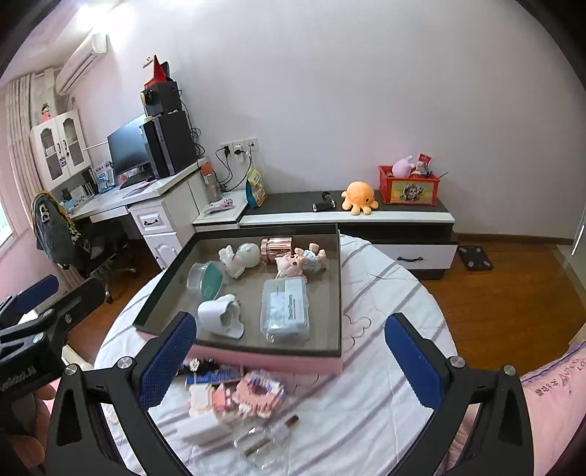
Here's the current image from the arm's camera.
Q: width of the orange plush? Use cm.
A: about 15.4 centimeters
